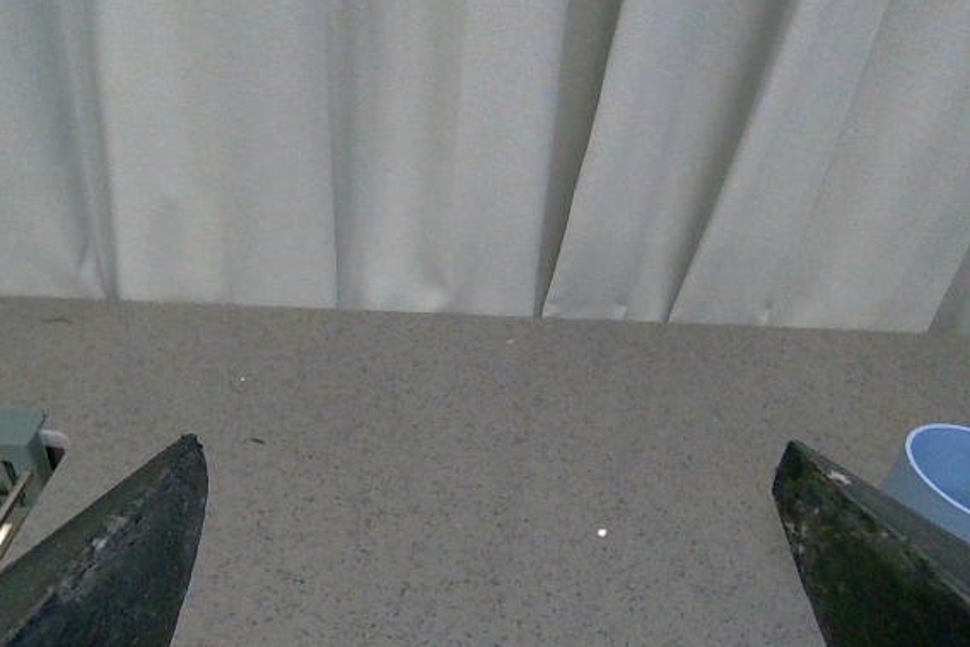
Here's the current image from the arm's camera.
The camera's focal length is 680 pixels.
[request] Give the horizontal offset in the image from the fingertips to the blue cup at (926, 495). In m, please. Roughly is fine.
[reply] right 0.25 m
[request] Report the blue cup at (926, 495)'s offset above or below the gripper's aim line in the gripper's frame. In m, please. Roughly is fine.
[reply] down 0.18 m
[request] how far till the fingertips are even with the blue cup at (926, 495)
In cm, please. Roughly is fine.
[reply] approx. 18 cm
